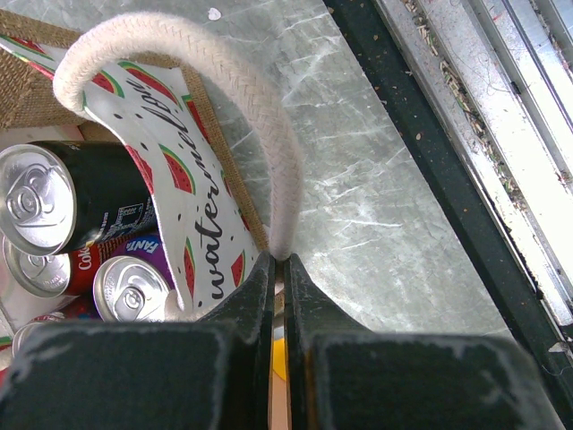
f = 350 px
Looking at this photo, what's the depth of the white watermelon-print panel seen at (192, 202), in cm? Answer: 17.3 cm
how far away is pixel (540, 117) from pixel (459, 194)
Measure in cm. Answer: 6.9 cm
i need the depth for pixel (72, 225)
Measure in cm. Answer: 15.8 cm
how far away is pixel (491, 102) from the camera in this shot
Measure in cm. Answer: 22.9 cm
Pixel (459, 194) vs pixel (209, 229): how much deeper into the scene is the first, in cm? Answer: 7.8 cm
